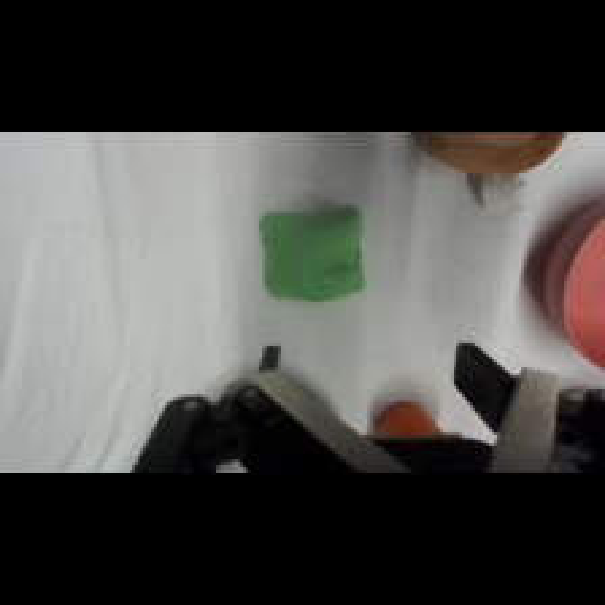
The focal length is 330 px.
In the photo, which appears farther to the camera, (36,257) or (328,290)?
(36,257)

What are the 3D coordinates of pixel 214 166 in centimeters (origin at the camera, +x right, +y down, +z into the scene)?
(-8.2, -13.0, 30.2)

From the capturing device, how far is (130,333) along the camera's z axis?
0.348 metres

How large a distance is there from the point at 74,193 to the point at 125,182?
51mm

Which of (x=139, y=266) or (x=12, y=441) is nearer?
(x=139, y=266)

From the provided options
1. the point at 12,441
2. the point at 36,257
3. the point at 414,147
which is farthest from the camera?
the point at 12,441

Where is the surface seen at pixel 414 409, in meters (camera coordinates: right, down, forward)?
(0.121, 0.112, 0.356)

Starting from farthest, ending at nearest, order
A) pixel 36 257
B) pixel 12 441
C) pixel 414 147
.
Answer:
pixel 12 441
pixel 36 257
pixel 414 147

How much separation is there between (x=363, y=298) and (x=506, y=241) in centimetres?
14.7

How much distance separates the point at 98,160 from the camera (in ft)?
0.992

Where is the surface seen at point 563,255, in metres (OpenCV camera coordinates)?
(0.220, -0.044, 0.277)

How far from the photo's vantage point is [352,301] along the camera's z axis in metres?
0.335

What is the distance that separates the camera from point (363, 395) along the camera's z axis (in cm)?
36.4

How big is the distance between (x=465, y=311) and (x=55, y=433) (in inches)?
18.98

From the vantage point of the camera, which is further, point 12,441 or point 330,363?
point 12,441

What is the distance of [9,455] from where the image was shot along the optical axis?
39.1 centimetres

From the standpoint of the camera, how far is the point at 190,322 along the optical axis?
13.53 inches

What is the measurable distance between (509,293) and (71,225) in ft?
1.440

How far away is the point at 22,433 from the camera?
38.3 centimetres

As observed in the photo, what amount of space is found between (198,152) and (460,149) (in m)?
0.221

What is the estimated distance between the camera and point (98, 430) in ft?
1.251

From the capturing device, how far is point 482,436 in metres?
0.376

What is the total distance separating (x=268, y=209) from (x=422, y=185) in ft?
0.478
